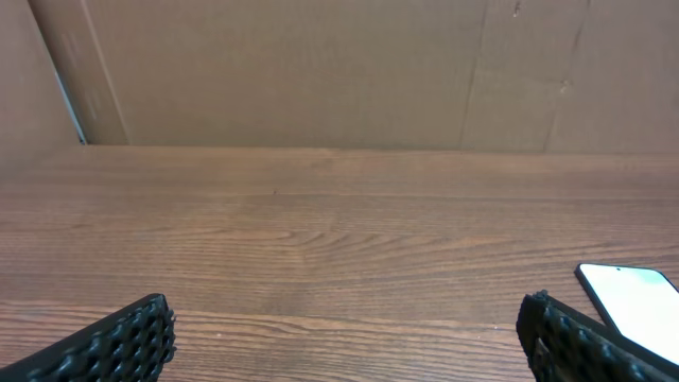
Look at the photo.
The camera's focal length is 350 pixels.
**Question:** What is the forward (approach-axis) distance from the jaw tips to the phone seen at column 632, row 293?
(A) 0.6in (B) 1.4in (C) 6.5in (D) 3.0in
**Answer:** C

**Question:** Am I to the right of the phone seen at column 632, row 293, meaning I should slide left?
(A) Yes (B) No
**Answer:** B

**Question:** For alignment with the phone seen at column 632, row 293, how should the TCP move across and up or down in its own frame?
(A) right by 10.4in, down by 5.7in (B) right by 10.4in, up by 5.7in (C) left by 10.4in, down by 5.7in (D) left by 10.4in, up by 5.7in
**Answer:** A

